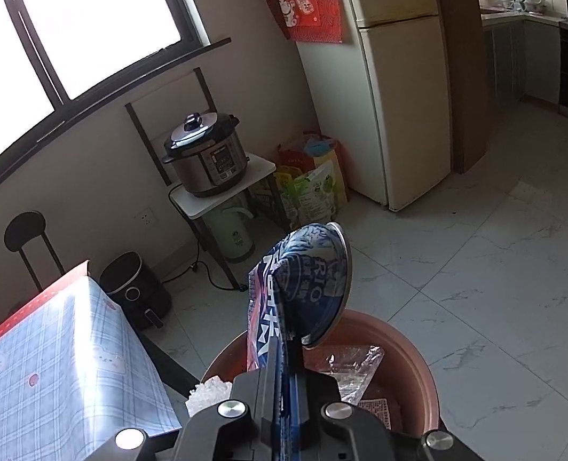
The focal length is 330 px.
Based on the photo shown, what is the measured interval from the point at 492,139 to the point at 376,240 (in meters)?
1.220

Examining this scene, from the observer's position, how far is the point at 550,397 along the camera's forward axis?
674 millimetres

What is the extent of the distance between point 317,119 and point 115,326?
61.61 inches

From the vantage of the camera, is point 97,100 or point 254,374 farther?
point 97,100

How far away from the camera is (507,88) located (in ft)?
6.396

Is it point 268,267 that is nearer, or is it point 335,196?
point 268,267

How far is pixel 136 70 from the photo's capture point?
1.285 m

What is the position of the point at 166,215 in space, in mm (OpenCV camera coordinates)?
(-572, -81, 1533)

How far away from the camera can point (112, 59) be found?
3.994ft

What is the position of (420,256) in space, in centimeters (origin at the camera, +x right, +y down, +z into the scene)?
(56.6, 9.9, 128.1)

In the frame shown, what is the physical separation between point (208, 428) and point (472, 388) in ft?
3.459

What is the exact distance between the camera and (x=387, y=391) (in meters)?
0.335

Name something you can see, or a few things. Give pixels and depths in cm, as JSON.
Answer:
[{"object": "fridge", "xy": [397, 66], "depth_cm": 110.6}, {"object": "stool", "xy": [24, 230], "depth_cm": 97.6}, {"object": "pressure cooker", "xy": [205, 157], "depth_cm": 111.2}, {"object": "brown round bin", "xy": [413, 387], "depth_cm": 29.4}]

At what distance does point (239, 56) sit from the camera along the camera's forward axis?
138.5cm

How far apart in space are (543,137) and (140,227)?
2.561m

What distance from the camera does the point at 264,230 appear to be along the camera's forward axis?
165.5 cm

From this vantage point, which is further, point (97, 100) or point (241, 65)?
point (241, 65)

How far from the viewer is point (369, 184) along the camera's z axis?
5.056ft
